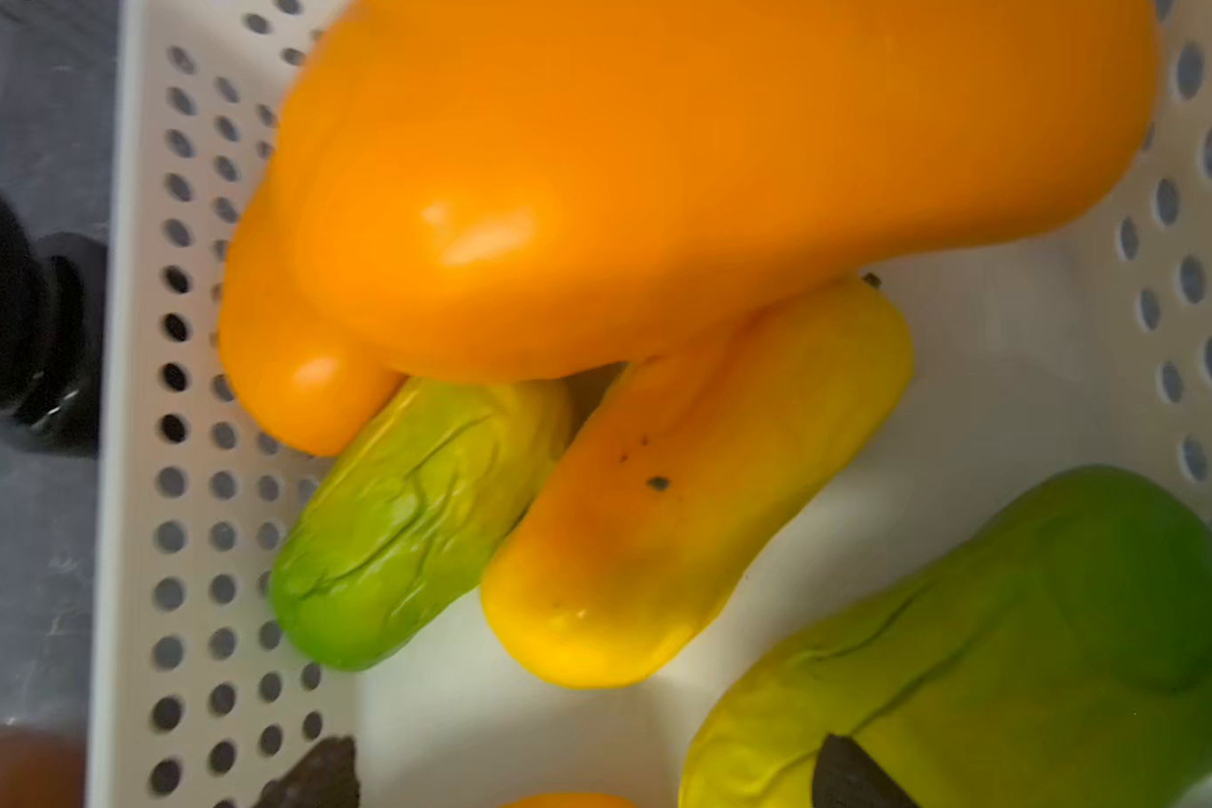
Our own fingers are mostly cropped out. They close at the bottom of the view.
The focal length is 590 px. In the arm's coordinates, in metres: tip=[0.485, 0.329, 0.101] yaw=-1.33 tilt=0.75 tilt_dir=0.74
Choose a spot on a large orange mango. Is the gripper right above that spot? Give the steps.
Large orange mango: at (613, 127)
Where the gripper would land: (695, 688)
Gap right in the picture ≈ 0.016 m, after correcting for the viewing angle (in raw pixels, the point is left of the landing spot)
Gap up in the picture ≈ 0.087 m
Picture right, in the arm's axes = (cos(yaw), sin(yaw)) = (cos(-1.33), sin(-1.33)) = (0.238, -0.971)
Picture up, in the arm's axes = (-sin(yaw), cos(yaw)) = (0.971, 0.238)
Move = gap right · picture right + gap up · picture up = 0.016 · (0.238, -0.971) + 0.087 · (0.971, 0.238) = (0.088, 0.005) m
Target = tip + move = (0.485, 0.329) + (0.088, 0.005) = (0.573, 0.334) m
Distance to move = √(0.088² + 0.005²) = 0.088 m
Lined up (within 0.02 m)? 0.088 ≥ 0.02, so no
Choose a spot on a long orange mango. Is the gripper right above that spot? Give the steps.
Long orange mango: at (725, 425)
Where the gripper would land: (695, 688)
Gap right in the picture ≈ 0.020 m
Gap up in the picture ≈ 0.059 m
Picture right, in the arm's axes = (cos(yaw), sin(yaw)) = (cos(-1.33), sin(-1.33)) = (0.238, -0.971)
Picture up, in the arm's axes = (-sin(yaw), cos(yaw)) = (0.971, 0.238)
Move = gap right · picture right + gap up · picture up = 0.020 · (0.238, -0.971) + 0.059 · (0.971, 0.238) = (0.062, -0.005) m
Target = tip + move = (0.485, 0.329) + (0.062, -0.005) = (0.547, 0.324) m
Distance to move = √(0.062² + (-0.005)²) = 0.062 m
Lined up (within 0.02 m)? 0.062 ≥ 0.02, so no
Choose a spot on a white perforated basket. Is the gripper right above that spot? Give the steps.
White perforated basket: at (1172, 340)
Where the gripper would land: (695, 688)
Gap right in the picture ≈ 0.103 m
Gap up in the picture ≈ 0.073 m
Picture right, in the arm's axes = (cos(yaw), sin(yaw)) = (cos(-1.33), sin(-1.33)) = (0.238, -0.971)
Picture up, in the arm's axes = (-sin(yaw), cos(yaw)) = (0.971, 0.238)
Move = gap right · picture right + gap up · picture up = 0.103 · (0.238, -0.971) + 0.073 · (0.971, 0.238) = (0.095, -0.083) m
Target = tip + move = (0.485, 0.329) + (0.095, -0.083) = (0.580, 0.246) m
Distance to move = √(0.095² + (-0.083)²) = 0.126 m
Lined up (within 0.02 m)? 0.126 ≥ 0.02, so no
